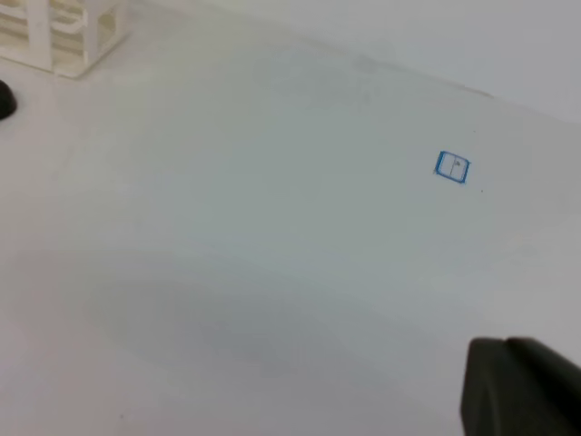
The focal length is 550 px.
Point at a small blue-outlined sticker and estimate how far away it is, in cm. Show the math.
Location: (452, 168)
Opposite edges: (436, 161), (467, 172)
Span in pixels = sqrt((467 - 436)^2 + (172 - 161)^2) = 33 px
Actual span ≈ 2.8 cm
Depth = focal length * actual span / span in pixels = 550 * 2.8 / 33 = 46.7 cm
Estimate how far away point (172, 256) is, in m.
0.311
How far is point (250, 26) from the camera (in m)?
0.547
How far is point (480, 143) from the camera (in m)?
0.504
